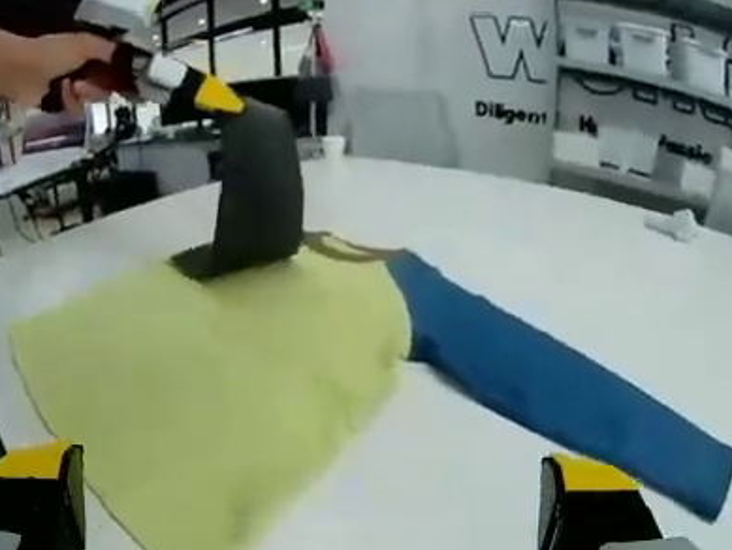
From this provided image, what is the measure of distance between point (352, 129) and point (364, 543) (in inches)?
52.76

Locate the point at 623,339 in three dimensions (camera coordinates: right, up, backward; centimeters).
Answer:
(27.0, -6.5, -34.8)

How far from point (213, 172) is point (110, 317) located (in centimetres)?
213.6

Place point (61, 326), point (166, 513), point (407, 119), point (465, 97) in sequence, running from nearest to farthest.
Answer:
point (166, 513)
point (61, 326)
point (407, 119)
point (465, 97)

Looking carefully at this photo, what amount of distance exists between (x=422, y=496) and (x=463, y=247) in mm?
405

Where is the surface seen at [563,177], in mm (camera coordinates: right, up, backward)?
(1262, 595, -2249)

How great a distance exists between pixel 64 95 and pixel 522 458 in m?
0.461

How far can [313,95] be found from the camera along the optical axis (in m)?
2.634

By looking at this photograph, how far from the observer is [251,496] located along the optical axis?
193 mm

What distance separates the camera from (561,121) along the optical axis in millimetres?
2274

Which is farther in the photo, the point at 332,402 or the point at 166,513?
the point at 332,402

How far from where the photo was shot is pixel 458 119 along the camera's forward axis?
2627mm

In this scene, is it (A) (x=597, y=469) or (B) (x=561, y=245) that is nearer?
(A) (x=597, y=469)

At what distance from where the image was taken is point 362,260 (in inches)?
19.33

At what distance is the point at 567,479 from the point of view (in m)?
0.085

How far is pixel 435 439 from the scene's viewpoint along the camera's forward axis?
0.245 m

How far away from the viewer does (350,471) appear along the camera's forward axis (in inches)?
8.60

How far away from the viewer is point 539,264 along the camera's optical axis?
515 mm

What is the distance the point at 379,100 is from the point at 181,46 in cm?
435.1

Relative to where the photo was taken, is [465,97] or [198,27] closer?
[465,97]

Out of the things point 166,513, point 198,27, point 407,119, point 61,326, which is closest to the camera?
point 166,513

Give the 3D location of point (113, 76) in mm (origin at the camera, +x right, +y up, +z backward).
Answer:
(-209, 174, -261)

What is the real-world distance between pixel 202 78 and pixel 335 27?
280.1 centimetres
